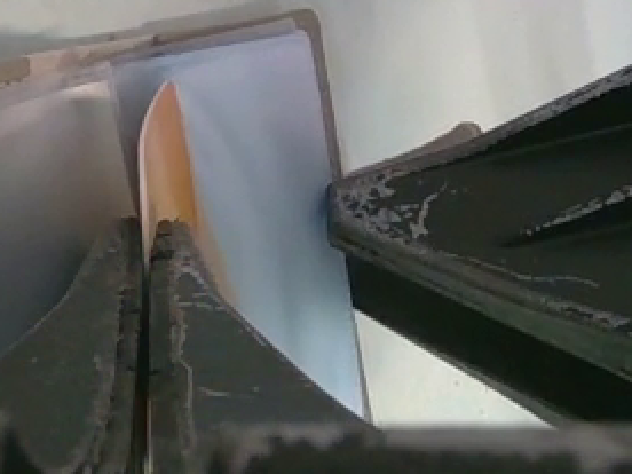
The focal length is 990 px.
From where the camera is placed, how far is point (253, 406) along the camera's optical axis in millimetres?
83

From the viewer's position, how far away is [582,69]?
0.45 metres

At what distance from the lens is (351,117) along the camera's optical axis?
0.816 feet

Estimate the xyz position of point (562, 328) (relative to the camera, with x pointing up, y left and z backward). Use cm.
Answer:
(-1.5, -4.1, -17.8)

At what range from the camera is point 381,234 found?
0.653 ft

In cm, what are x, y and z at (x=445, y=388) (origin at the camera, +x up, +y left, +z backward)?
(-4.2, -3.5, -29.5)

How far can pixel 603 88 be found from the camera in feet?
0.63

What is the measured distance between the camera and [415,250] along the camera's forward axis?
19.4 cm

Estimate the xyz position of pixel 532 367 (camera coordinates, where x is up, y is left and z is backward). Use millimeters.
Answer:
(-25, -41, -208)

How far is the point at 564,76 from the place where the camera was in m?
0.43

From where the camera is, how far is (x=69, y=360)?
90mm

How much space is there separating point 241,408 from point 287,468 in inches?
1.93

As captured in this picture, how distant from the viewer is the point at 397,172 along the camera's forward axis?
0.675 ft

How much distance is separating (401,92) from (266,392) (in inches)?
7.88

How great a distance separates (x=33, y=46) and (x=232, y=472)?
12.8 cm
